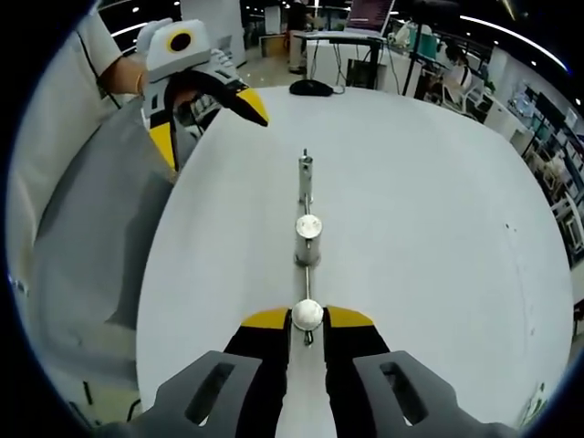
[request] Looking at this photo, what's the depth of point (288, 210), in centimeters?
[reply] 22.3 cm
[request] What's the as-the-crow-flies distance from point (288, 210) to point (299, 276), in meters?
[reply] 0.080 m
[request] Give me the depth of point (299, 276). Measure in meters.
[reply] 0.182 m
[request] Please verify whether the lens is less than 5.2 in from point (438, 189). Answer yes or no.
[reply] no
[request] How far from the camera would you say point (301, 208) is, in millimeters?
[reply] 224 mm
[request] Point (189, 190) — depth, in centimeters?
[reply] 24.5 cm
